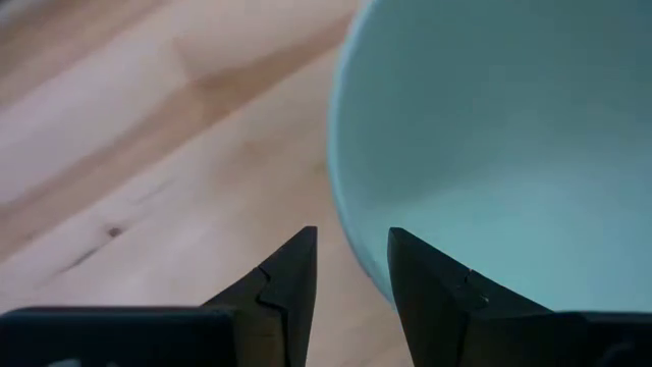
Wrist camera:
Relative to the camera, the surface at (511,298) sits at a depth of 63 millimeters.
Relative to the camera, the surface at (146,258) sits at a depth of 169 millimeters.
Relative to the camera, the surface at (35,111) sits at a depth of 152 millimeters.
